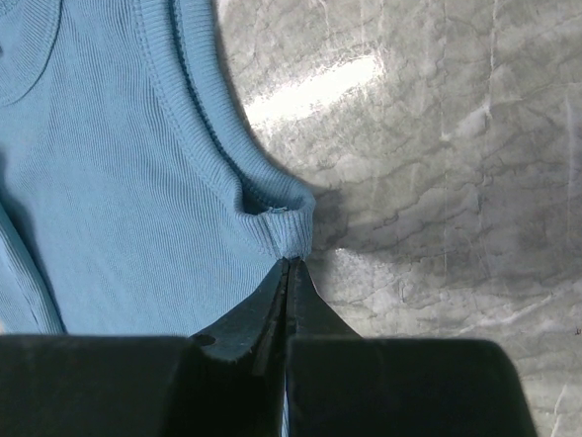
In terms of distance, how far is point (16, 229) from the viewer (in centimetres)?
24.5

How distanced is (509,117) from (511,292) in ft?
0.203

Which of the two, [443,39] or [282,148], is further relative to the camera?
[282,148]

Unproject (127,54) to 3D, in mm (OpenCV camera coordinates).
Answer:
(-70, -70, 167)

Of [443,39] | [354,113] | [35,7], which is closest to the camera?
[443,39]

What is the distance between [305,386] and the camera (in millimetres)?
31

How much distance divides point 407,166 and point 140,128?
0.392 ft

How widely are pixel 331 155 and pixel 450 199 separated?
4.6 cm

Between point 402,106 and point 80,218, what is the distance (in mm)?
182

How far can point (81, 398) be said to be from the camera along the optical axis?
0.031m

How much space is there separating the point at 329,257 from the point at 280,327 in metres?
0.079

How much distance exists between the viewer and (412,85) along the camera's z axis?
0.125 m

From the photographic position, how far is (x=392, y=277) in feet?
0.506

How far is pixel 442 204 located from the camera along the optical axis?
135mm

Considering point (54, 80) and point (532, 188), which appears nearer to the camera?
point (532, 188)

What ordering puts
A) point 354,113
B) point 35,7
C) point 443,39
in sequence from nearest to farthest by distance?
point 443,39, point 354,113, point 35,7

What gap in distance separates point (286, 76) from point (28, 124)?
0.505ft

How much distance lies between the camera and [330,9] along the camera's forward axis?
0.420 ft

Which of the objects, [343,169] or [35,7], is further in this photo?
[35,7]

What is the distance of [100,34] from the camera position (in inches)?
6.67

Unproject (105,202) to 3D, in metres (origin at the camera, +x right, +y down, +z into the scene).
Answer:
(-0.097, -0.009, 0.206)

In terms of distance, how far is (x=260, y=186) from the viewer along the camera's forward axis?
160mm

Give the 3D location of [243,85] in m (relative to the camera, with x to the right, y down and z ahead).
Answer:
(-0.018, -0.052, 0.153)
